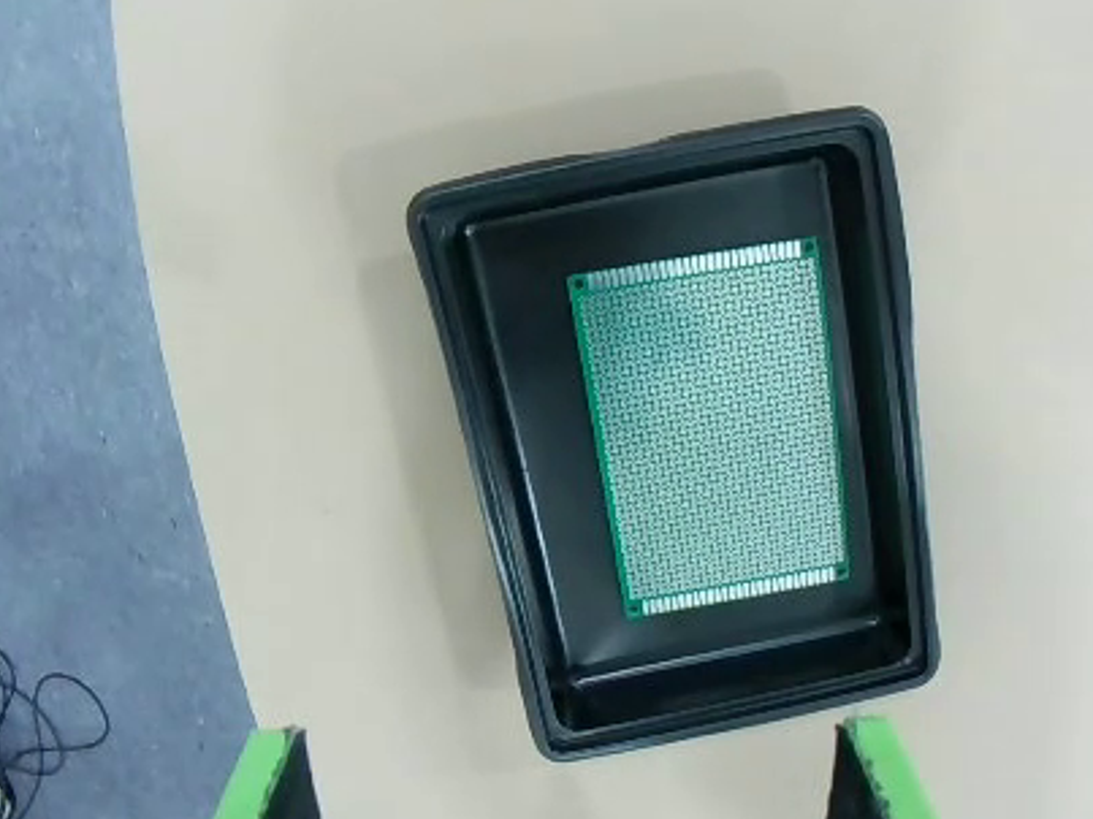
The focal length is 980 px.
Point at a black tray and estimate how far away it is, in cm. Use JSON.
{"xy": [611, 676], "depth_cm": 33.6}
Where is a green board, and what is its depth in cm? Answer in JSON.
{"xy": [701, 348], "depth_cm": 30.4}
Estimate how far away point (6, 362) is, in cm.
116.0
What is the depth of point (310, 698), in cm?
34.3
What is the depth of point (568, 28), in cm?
27.6
